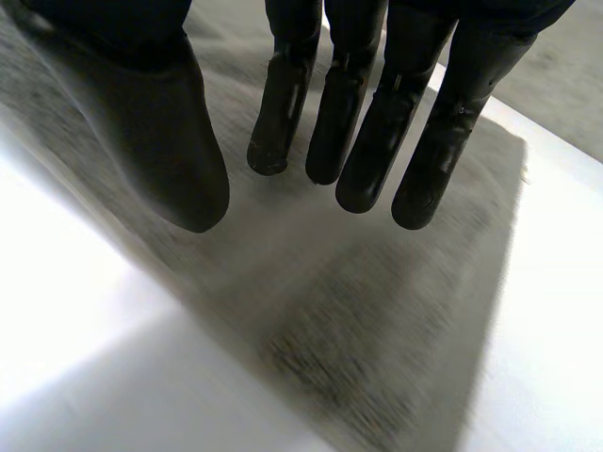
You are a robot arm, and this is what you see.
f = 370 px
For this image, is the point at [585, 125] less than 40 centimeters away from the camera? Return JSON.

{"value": false}

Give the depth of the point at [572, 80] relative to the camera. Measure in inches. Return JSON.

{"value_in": 20.0}

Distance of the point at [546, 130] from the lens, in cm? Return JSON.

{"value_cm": 52.6}

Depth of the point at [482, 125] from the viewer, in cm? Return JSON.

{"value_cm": 48.1}

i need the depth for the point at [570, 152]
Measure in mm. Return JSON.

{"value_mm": 505}

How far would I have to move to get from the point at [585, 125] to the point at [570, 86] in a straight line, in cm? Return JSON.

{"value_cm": 5.9}

